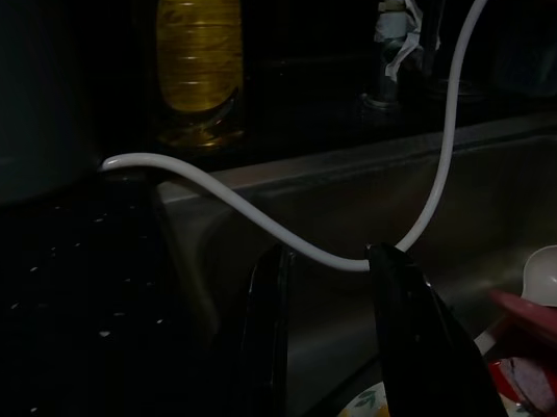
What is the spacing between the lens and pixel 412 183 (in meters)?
0.430

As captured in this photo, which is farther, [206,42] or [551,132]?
[551,132]

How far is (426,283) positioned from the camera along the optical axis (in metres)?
0.088

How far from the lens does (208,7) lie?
1.112 ft

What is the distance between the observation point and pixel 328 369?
420mm

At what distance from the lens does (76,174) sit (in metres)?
0.311

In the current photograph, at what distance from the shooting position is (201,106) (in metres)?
0.371

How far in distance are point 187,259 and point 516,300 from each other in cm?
31.1

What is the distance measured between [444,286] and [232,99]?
328mm

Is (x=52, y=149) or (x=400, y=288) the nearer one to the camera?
(x=400, y=288)

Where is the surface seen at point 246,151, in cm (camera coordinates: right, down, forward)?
(-2.8, -5.1, 37.4)

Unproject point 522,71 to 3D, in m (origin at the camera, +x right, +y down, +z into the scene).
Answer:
(0.298, -0.168, 0.501)

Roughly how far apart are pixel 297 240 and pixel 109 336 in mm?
205

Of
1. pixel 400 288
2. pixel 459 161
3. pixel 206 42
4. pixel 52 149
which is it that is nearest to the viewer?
pixel 400 288

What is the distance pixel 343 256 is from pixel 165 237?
0.737 feet

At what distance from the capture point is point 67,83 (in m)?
0.290

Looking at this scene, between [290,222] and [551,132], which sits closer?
[290,222]

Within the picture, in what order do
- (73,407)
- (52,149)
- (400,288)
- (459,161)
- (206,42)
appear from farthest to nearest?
(459,161)
(206,42)
(52,149)
(73,407)
(400,288)

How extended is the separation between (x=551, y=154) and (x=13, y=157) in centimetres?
52.7

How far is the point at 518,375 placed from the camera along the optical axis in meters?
0.399

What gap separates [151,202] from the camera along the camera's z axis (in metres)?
0.288

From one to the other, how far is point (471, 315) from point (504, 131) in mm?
215

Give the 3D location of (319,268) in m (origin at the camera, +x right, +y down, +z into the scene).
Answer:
(0.039, 0.057, 0.406)
